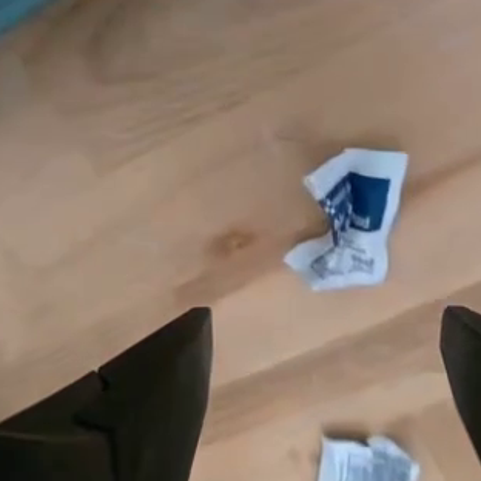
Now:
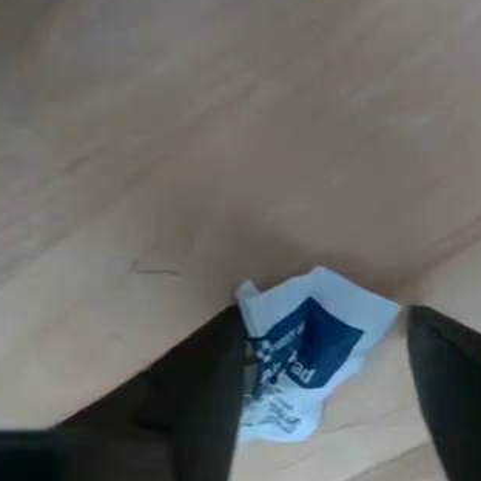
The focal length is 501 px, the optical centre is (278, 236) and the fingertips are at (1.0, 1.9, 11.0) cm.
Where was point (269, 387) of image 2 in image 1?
[343, 236]
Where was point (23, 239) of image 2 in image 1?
[210, 101]
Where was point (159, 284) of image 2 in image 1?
[290, 148]
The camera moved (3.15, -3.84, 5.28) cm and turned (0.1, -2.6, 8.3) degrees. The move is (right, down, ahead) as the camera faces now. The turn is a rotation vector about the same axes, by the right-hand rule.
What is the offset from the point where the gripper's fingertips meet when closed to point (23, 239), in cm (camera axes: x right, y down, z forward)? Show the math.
Same point in image 1: (210, 101)
Lens distortion: small
Without the rotation = (210, 101) rotated by (-0.1, 2.6, -8.3) degrees = (214, 112)
Disparity in x = 214 - 23 = 191 px
Pixels from centre = 214 - 278 = -64 px
Depth = (focal length * move right - pixels from centre * move ahead) / disparity = (501 * 3.15 - (-64) * 5.28) / 191 = (1578.15 - (-337.92)) / 191 = 1916.07 / 191 = 10.0 cm
Right of the camera = (x - centre x) * depth / focal length = (23 - 278) * 10.0 / 501 = -5.1 cm
Down from the camera = (y - centre y) * depth / focal length = (239 - 236) * 10.0 / 501 = 0.1 cm
Offset = (right, down, depth) - fingertips = (-5.1, 0.1, 10.0) - (1.0, 1.9, 11.0) = (-6.1, -1.8, -1.0) cm
Is that point where the fingertips would close? no
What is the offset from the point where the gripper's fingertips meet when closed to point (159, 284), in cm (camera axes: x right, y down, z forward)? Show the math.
Same point in image 1: (290, 148)
Lens distortion: small
Without the rotation = (290, 148) rotated by (-0.1, 2.6, -8.3) degrees = (300, 146)
Disparity in x = 300 - 159 = 141 px
Pixels from centre = 300 - 278 = 22 px
Depth = (focal length * move right - pixels from centre * move ahead) / disparity = (501 * 3.15 - 22 * 5.28) / 141 = (1578.15 - 116.16) / 141 = 1461.99 / 141 = 10.4 cm
Right of the camera = (x - centre x) * depth / focal length = (159 - 278) * 10.4 / 501 = -2.5 cm
Down from the camera = (y - centre y) * depth / focal length = (284 - 236) * 10.4 / 501 = 1.0 cm
Offset = (right, down, depth) - fingertips = (-2.5, 1.0, 10.4) - (1.0, 1.9, 11.0) = (-3.5, -0.9, -0.6) cm
Is that point where the fingertips would close? maybe
